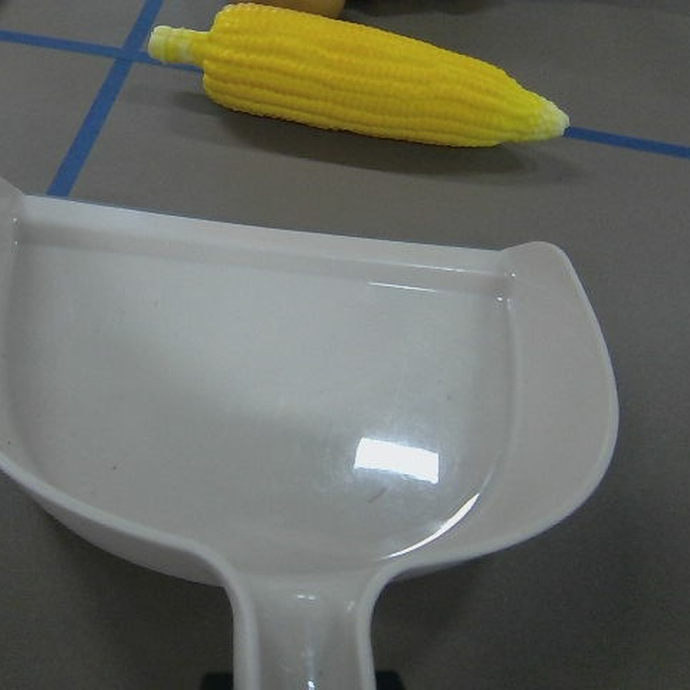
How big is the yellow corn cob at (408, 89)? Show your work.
Physical size ≈ 21.1 cm
Edge pixels: (150, 37), (567, 121)
Apparent size = √((567 - 150)² + (121 - 37)²) = 425 px
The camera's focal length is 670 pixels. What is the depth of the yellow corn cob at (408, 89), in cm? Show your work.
Depth = focal length · physical size / apparent size = 670 · 21.1 / 425 = 33.3 cm
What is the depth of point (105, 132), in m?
0.338
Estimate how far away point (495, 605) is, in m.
0.221
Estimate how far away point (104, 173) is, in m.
0.322
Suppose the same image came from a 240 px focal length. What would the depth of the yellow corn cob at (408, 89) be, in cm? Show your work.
Depth = focal length · physical size / apparent size = 240 · 21.1 / 425 = 11.9 cm
